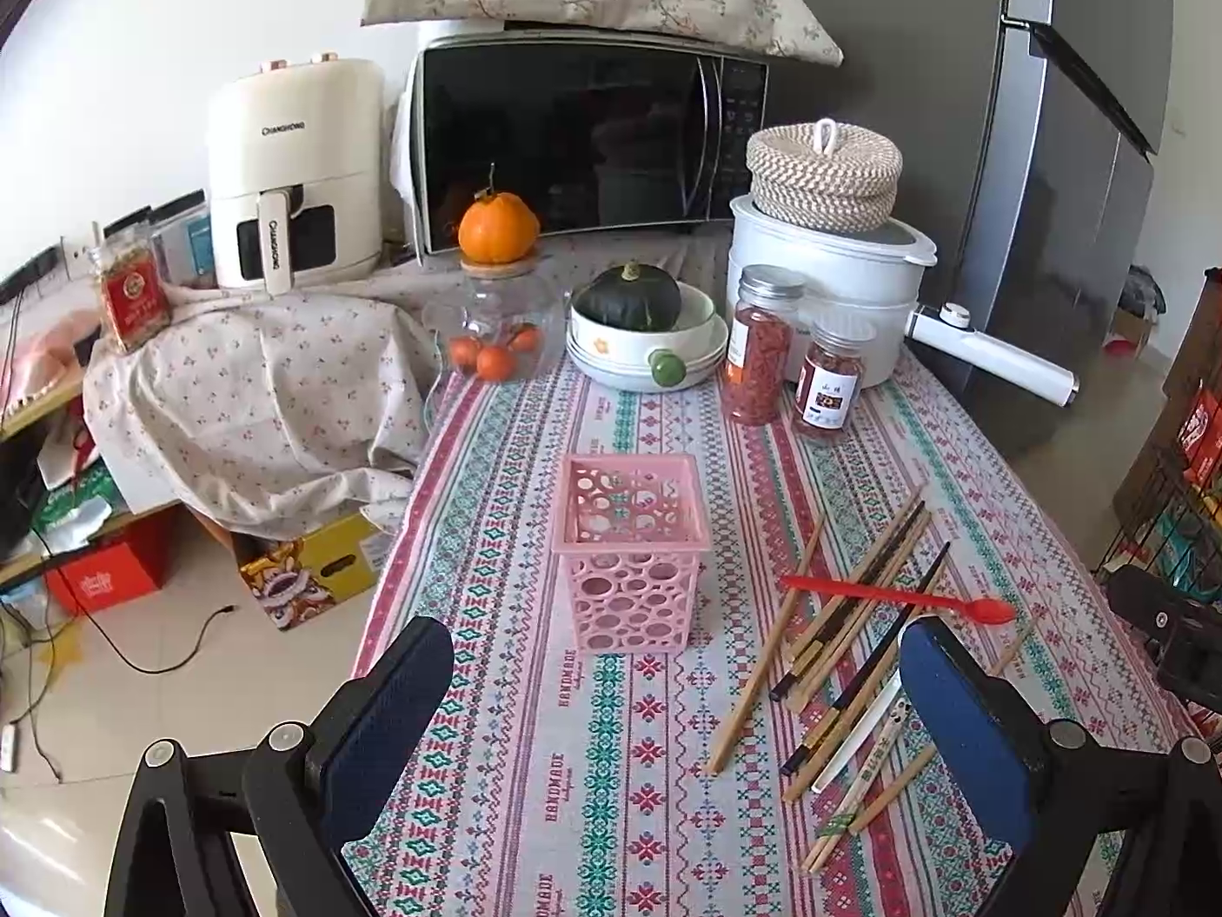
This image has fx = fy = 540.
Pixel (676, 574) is 0.073 m above the table.
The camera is 0.285 m above the table.
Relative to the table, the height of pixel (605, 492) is 0.072 m.
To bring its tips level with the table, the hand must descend 0.177 m.
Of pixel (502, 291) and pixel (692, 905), pixel (692, 905) is lower.
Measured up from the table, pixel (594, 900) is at 0.000 m.
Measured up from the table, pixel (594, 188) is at 0.178 m.
